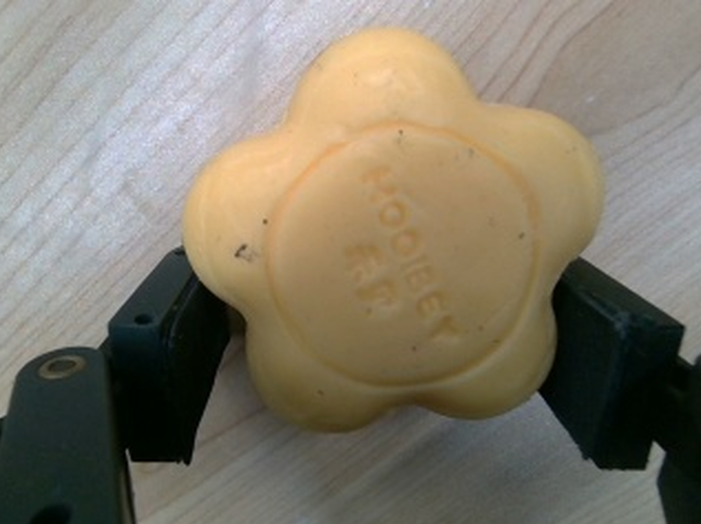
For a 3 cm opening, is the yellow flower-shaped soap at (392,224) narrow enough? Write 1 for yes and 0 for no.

0

